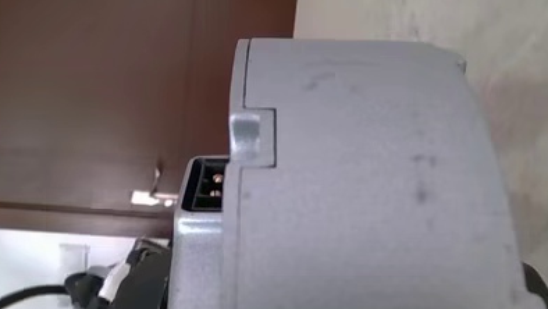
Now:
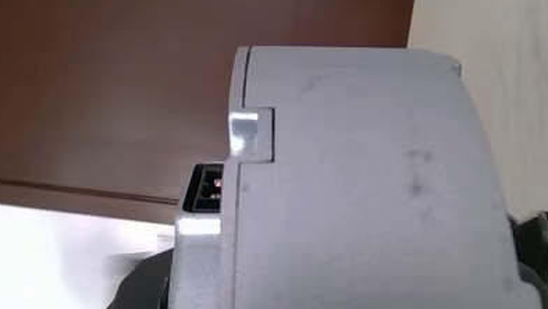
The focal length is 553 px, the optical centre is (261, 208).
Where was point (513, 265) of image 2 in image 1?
on the gripper
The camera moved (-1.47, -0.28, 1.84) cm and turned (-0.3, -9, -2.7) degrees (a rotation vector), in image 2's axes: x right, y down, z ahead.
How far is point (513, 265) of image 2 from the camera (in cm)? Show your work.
Same point in image 1: it moves with the camera, so can't triangulate
Depth by eye ≈ 6.1 cm
